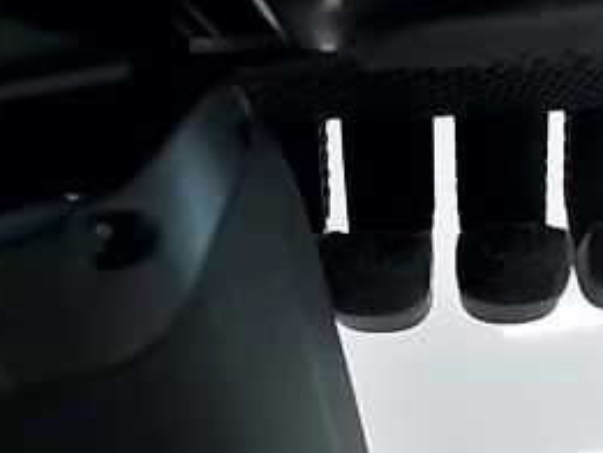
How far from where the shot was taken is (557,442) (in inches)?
18.56

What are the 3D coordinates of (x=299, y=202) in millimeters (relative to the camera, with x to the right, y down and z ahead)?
(0, -2, 76)

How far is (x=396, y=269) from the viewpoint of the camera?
0.406 ft

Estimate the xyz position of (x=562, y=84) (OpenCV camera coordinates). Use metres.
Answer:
(0.030, -0.017, 0.078)

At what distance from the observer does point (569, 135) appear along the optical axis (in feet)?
0.384

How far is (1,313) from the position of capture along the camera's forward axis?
0.049 metres

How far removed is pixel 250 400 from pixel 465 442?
1.582 feet

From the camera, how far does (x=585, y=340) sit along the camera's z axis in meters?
0.516

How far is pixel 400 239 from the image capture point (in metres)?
0.126

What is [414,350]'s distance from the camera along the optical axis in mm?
565

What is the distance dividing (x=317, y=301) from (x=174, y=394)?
2.1 centimetres

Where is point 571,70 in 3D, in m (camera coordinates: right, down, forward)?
(0.029, -0.017, 0.072)

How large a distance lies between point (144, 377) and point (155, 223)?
11 millimetres

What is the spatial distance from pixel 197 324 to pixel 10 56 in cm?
2.5

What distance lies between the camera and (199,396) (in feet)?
0.174

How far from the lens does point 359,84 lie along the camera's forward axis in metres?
0.075
